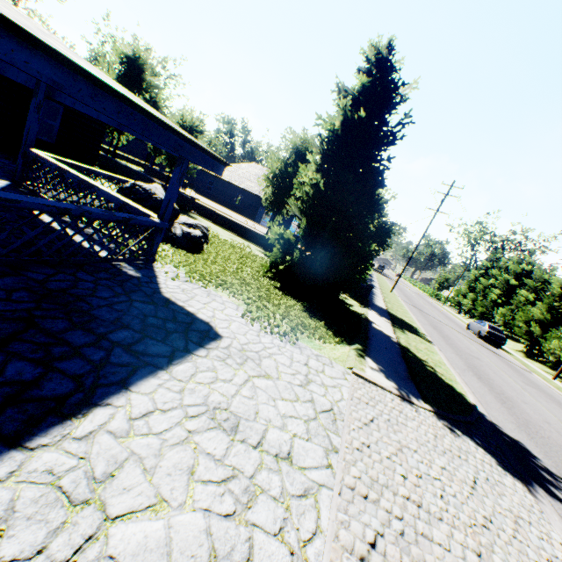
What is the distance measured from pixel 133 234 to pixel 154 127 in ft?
8.03

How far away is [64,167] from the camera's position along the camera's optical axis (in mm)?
7578

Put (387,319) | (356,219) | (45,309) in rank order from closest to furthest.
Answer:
(45,309) → (356,219) → (387,319)

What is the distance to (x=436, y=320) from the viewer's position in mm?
24594

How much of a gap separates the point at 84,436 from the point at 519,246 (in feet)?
249

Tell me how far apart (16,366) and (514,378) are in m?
19.4

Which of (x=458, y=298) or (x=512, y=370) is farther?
(x=458, y=298)

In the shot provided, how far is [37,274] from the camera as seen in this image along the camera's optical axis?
438 centimetres

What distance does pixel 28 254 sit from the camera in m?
4.47

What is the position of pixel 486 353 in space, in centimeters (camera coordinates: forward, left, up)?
(1864, -1360, -481)

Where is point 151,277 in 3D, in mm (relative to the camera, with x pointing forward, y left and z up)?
(6152, 2836, 67)

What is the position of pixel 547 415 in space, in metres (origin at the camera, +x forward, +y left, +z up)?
(10.34, -9.80, -4.96)

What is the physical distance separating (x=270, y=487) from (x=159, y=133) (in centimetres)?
532

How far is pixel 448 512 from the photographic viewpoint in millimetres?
3438

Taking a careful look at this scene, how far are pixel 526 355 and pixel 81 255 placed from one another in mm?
36773

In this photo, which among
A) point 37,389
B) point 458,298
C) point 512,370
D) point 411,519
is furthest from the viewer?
point 458,298

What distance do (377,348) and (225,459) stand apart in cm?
654

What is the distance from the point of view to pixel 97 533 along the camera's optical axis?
1895 mm

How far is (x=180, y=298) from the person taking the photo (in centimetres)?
585

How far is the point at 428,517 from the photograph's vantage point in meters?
3.23

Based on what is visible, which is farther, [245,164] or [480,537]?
[245,164]

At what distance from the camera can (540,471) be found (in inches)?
226

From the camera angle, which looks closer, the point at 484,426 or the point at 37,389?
the point at 37,389
